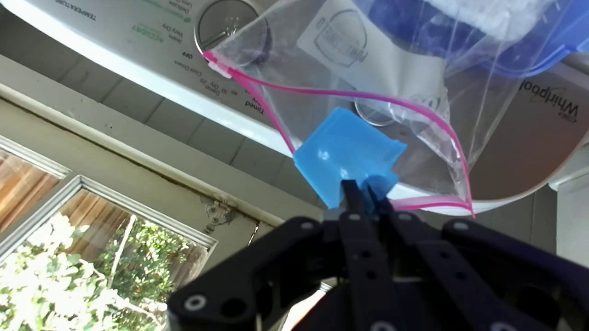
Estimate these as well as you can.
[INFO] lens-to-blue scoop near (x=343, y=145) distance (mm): 176
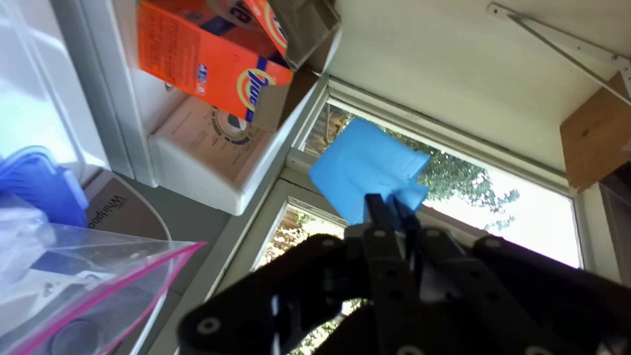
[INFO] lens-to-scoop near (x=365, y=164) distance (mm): 179
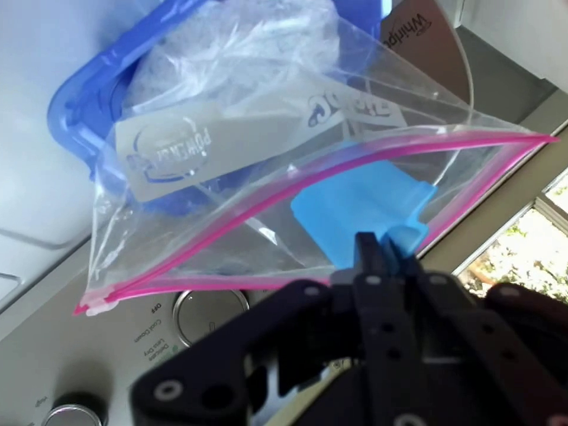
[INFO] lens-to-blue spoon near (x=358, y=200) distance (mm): 177
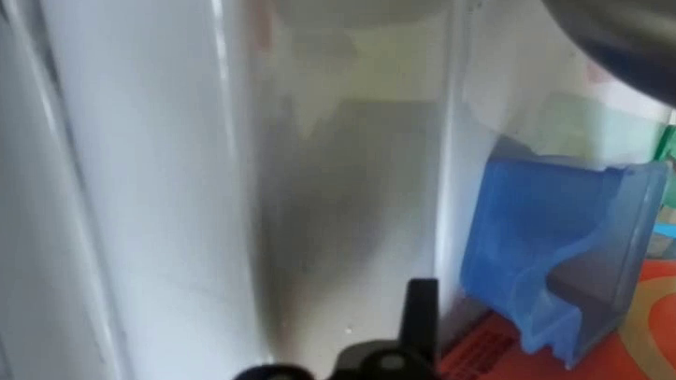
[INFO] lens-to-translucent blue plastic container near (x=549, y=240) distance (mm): 202
